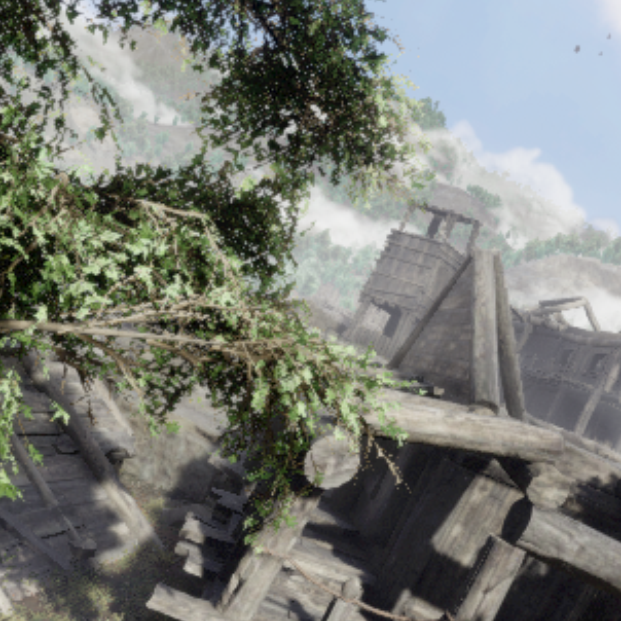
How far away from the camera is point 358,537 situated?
36.7 feet

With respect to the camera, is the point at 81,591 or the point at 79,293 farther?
the point at 81,591

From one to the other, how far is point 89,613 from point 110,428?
6.90 m

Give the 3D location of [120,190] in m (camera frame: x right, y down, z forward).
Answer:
(-1.60, -0.97, 5.80)

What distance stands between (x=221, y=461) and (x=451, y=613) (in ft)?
23.4

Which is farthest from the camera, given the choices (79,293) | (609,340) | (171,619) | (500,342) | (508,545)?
(609,340)

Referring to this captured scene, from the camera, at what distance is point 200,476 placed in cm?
1933

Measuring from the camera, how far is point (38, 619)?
10329mm

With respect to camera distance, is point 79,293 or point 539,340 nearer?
point 79,293

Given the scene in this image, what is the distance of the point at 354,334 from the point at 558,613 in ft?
89.1

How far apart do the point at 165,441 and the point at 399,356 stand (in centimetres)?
786

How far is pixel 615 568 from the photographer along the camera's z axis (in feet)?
22.2

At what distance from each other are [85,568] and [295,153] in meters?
9.49

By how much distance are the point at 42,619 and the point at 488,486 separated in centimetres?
750

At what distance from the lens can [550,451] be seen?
23.3ft

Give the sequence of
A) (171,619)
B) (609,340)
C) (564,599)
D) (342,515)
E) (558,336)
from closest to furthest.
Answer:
(564,599)
(171,619)
(342,515)
(609,340)
(558,336)

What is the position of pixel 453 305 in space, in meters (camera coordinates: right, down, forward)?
(3.07, -0.03, 14.02)

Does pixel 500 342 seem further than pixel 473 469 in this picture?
Yes

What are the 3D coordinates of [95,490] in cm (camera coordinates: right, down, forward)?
(-491, 420, 1489)

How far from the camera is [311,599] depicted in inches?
329

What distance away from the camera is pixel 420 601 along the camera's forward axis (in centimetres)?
882

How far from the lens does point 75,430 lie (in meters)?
15.7

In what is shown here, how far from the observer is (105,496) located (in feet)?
49.3
